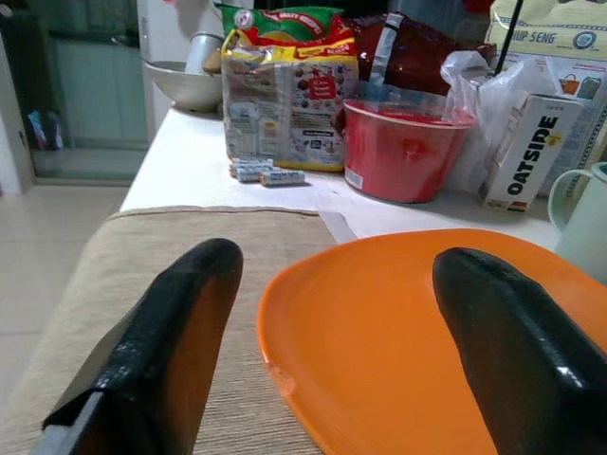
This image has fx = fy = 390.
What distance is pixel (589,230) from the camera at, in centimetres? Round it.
26 cm
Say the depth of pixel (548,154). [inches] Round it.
14 in
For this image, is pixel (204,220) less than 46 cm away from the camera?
yes
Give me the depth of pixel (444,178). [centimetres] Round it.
39 cm
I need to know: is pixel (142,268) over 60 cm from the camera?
no
